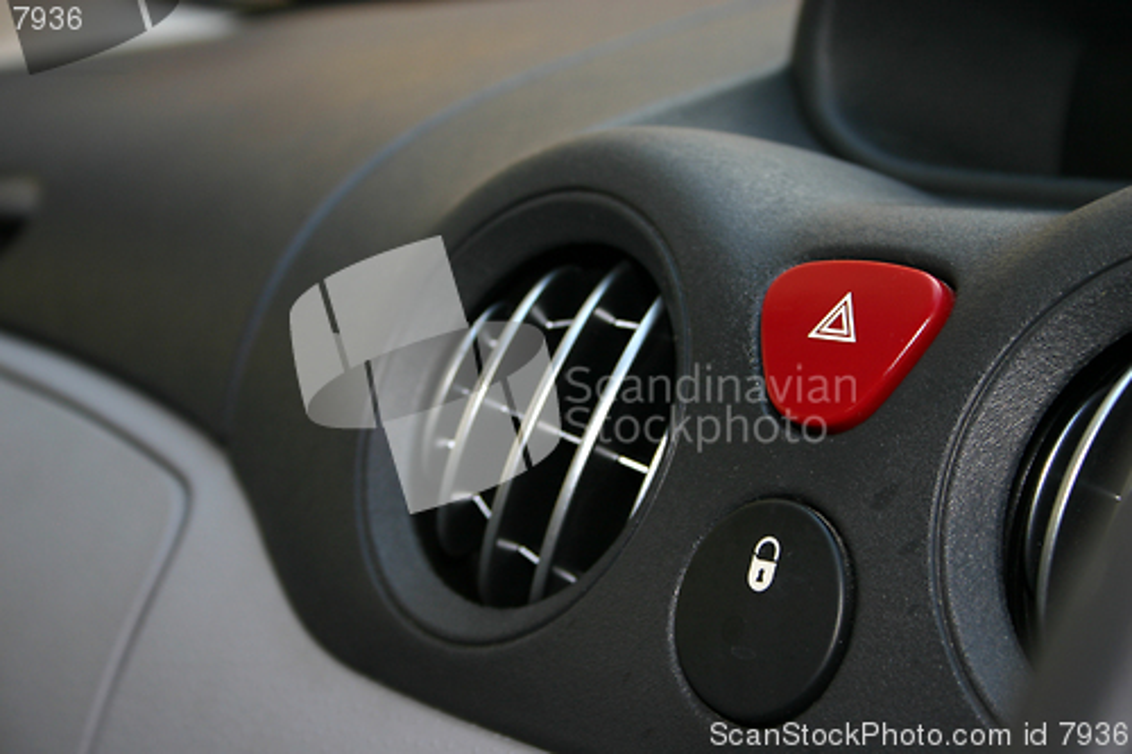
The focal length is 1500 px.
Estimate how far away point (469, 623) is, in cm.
29.1
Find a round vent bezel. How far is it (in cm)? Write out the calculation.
Position in the image: (481, 286)
Edge pixels: (426, 626), (594, 195)
Apparent size = sqrt((594 - 426)**2 + (626 - 195)**2) = 463 px
Real size ~ 9.5 cm
Depth = focal length * real size / apparent size = 1500 * 9.5 / 463 = 30.8 cm
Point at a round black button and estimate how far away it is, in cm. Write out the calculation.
Position in the image: (764, 612)
Edge pixels: (741, 721), (789, 503)
Apparent size = sqrt((789 - 741)**2 + (721 - 503)**2) = 223 px
Real size ~ 3.8 cm
Depth = focal length * real size / apparent size = 1500 * 3.8 / 223 = 25.6 cm
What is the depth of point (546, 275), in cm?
31.8
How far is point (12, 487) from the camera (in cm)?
36.6
